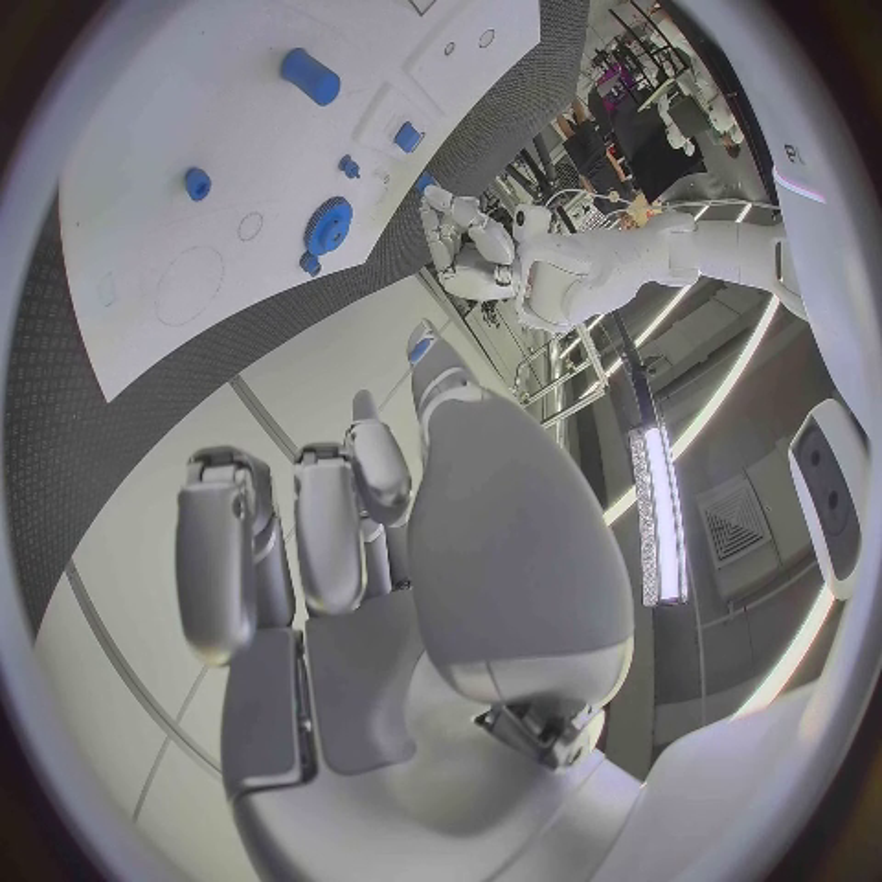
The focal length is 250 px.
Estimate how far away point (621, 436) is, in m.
2.53
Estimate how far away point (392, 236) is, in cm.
40.6
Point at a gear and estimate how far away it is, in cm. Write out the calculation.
Position in the image: (331, 225)
Edge pixels: (314, 256), (343, 198)
Size in the image = sqrt((343 - 314)**2 + (256 - 198)**2) = 65 px
Physical size ~ 6.1 cm
Distance = focal length * physical size / size in the image = 250 * 6.1 / 65 = 23.5 cm
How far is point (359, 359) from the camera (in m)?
1.19
